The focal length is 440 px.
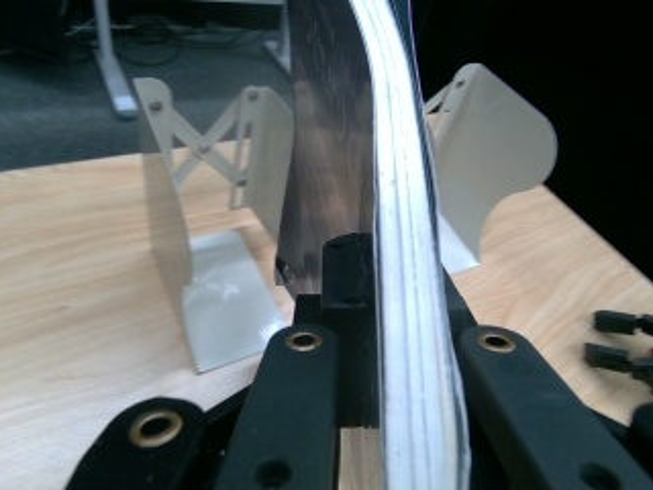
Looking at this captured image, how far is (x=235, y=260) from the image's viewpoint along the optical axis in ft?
1.388

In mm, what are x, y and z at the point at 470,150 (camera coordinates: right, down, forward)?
(158, -104, 483)

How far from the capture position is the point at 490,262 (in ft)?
1.673

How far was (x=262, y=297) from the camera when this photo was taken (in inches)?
15.92

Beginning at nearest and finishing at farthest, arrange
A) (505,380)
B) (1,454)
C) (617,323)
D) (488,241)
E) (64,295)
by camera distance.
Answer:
1. (505,380)
2. (1,454)
3. (64,295)
4. (617,323)
5. (488,241)

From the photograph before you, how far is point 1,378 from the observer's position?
1.012ft

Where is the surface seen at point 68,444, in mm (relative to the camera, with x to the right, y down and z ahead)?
(-172, 132, 292)

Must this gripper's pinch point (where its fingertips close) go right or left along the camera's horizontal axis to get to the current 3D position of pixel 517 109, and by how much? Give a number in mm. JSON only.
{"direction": "right", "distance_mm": 173}

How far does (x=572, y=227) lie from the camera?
1.949 feet

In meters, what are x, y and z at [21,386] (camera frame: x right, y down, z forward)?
(-0.214, 0.099, 0.308)

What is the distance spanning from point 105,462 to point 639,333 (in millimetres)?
584

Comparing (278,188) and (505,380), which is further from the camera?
(278,188)

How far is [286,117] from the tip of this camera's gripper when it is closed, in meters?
0.262

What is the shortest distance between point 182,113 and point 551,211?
137.8cm

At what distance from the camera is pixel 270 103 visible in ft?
1.175

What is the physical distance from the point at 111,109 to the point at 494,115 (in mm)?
1461

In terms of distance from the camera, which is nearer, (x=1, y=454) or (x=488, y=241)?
(x=1, y=454)

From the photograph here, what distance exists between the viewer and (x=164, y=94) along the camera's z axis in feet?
1.020

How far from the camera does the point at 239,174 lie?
404 mm

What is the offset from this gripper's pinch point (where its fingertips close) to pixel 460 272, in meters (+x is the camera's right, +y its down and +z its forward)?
(0.136, 0.024, 0.375)

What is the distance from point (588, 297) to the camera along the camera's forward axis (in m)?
0.512

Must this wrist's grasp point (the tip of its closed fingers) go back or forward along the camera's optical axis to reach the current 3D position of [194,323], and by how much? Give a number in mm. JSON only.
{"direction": "forward", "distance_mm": 258}

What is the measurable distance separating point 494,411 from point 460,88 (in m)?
0.461

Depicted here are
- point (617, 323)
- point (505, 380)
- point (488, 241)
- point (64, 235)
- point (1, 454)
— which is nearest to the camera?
point (505, 380)

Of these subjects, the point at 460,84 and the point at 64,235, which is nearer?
the point at 64,235

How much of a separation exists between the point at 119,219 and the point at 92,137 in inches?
46.30
